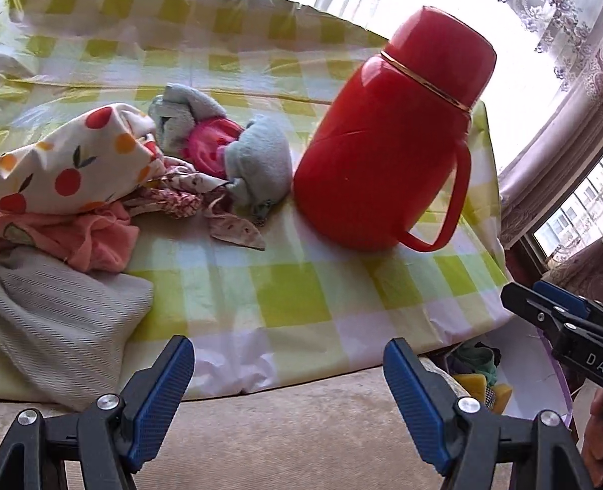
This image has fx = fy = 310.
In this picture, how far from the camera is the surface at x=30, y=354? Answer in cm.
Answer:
11.5 cm
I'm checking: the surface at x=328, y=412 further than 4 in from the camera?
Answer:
yes
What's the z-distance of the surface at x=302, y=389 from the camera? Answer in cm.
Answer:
18.8 cm
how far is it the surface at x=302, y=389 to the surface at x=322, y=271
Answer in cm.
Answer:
11.1 cm
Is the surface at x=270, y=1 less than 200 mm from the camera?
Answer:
no
